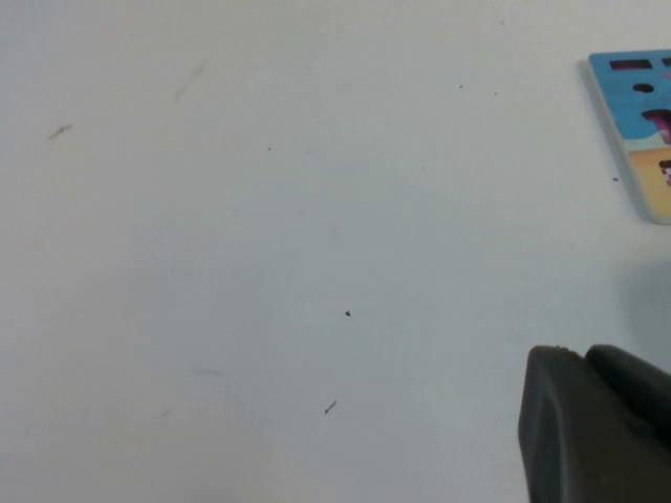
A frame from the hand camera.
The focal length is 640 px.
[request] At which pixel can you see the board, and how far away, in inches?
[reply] column 642, row 105, 15.1 inches
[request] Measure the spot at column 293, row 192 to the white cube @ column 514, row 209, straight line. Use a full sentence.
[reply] There isn't a white cube in this view.
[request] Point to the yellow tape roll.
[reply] I can't see the yellow tape roll here.
